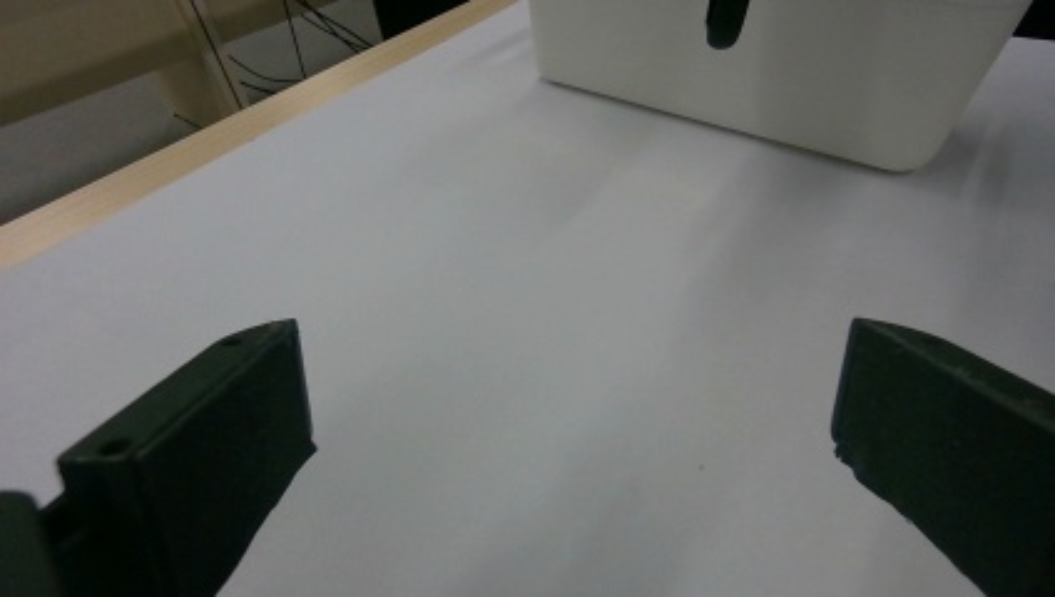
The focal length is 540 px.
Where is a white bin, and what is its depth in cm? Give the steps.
Position in the image: (844, 80)
Edge pixels: (573, 85), (976, 85)
Span in pixels = 976 - 573 = 403 px
Physical span ≈ 22.9 cm
Distance from the camera = focal length × physical span / span in pixels = 540 × 22.9 / 403 = 30.7 cm
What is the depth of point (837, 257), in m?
0.265
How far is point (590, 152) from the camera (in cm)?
34.1
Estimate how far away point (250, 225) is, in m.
0.305
